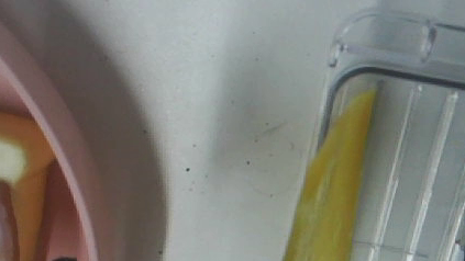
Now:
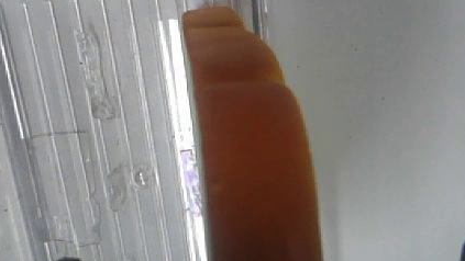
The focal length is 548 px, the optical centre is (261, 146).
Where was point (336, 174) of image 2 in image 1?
out of view
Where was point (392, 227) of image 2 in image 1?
out of view
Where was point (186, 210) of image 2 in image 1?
out of view
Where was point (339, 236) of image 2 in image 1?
out of view
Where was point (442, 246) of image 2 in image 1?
out of view
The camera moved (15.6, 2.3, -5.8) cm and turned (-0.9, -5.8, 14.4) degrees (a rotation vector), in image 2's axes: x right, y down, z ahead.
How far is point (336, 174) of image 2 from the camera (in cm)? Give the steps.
In image 1: out of view, so can't triangulate
Estimated depth ≈ 22.5 cm
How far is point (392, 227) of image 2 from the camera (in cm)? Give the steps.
In image 1: out of view, so can't triangulate
Estimated depth ≈ 22.8 cm
